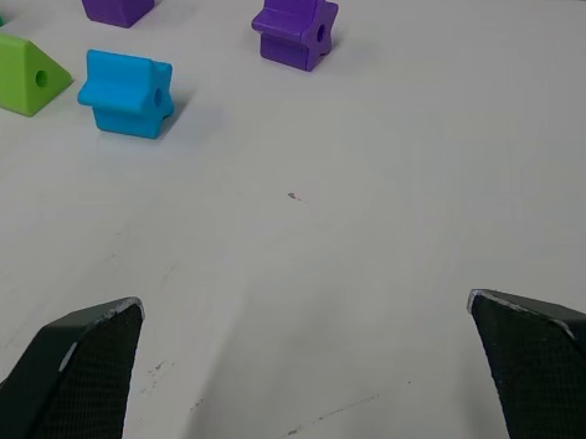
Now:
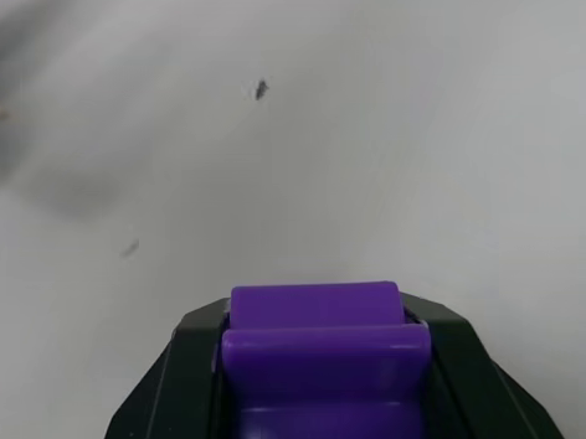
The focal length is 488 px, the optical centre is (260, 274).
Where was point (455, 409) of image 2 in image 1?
on the gripper
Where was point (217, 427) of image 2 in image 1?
on the gripper
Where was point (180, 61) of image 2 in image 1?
out of view
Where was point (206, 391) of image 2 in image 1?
on the gripper
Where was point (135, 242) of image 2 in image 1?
out of view
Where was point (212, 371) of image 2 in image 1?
on the gripper
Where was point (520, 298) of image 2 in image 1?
out of view
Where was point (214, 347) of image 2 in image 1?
on the gripper
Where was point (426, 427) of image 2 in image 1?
on the gripper
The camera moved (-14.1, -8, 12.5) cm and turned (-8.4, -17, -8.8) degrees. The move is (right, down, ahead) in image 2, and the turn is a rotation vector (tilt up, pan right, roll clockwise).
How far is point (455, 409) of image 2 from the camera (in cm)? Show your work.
In image 1: it moves with the camera, so can't triangulate
Depth ~ 6.0 cm
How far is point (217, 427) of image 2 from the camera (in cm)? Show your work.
In image 1: it moves with the camera, so can't triangulate
Depth ~ 6.3 cm
